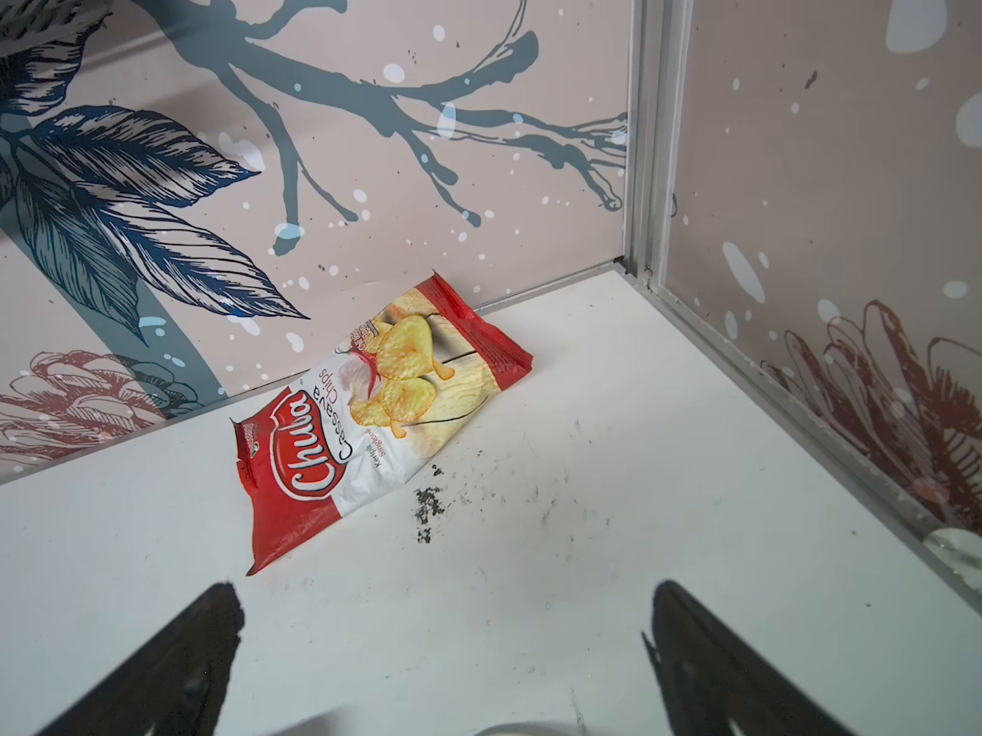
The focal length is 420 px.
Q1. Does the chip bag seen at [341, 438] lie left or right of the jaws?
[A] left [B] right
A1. A

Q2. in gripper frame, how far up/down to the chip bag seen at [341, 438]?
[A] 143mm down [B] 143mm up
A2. A

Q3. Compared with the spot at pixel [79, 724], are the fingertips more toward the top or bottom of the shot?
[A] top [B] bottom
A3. A

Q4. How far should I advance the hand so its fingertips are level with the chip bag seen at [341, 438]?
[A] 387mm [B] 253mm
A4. B

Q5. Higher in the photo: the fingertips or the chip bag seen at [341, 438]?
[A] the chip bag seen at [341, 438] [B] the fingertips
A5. A

